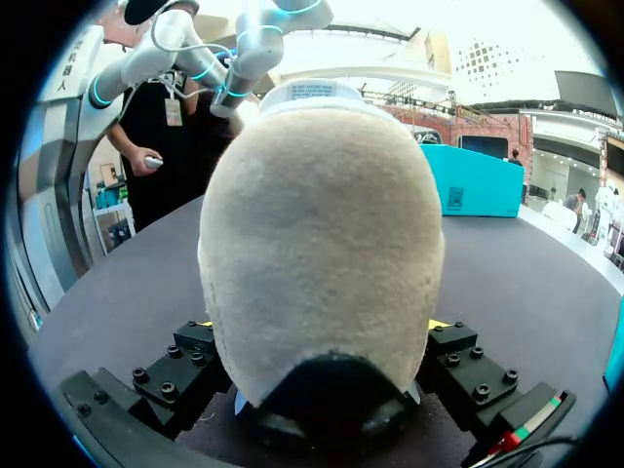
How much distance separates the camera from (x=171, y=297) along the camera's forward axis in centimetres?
15.1

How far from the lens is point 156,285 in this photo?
6.52 inches

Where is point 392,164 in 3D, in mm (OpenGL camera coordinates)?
(17, 19, -47)

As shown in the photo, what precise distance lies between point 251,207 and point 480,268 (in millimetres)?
246

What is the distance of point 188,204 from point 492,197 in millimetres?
820

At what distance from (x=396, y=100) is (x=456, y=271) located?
7.71 meters

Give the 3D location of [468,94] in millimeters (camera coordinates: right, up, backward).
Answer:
(4706, 4826, -4241)

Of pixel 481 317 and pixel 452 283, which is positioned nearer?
pixel 481 317

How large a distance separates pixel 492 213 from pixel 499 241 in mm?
168

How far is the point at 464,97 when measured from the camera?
4.45 meters

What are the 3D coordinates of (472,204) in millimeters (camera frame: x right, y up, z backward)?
(312, 76, -353)

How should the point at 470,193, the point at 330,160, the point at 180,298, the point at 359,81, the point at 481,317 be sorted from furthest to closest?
the point at 359,81 → the point at 470,193 → the point at 180,298 → the point at 481,317 → the point at 330,160

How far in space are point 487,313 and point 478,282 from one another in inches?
1.91

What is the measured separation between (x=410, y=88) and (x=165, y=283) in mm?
8081

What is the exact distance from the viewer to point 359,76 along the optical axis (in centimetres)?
555.5

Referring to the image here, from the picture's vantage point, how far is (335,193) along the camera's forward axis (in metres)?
0.05

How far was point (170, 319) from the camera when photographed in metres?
0.13

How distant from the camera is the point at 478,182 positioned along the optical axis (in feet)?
1.09

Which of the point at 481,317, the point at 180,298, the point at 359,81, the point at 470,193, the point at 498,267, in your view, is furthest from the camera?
the point at 359,81

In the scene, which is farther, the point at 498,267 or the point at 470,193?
the point at 470,193

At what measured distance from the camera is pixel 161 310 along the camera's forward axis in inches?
5.25

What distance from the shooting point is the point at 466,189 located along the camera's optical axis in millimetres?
340

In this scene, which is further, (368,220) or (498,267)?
(498,267)
